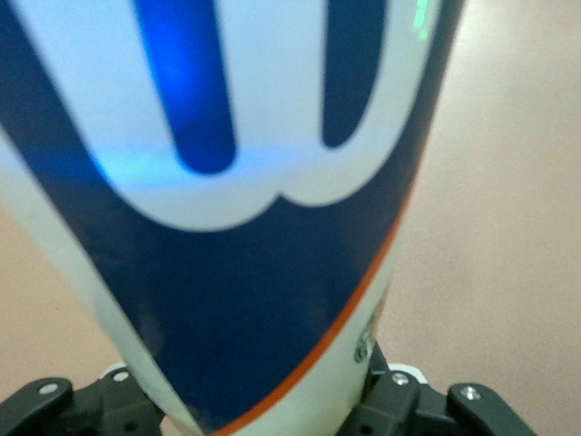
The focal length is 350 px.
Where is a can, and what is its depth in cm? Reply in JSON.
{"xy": [255, 228], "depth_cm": 5.3}
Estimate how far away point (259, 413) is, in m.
0.080
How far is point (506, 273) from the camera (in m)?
0.227
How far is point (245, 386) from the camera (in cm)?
7.1
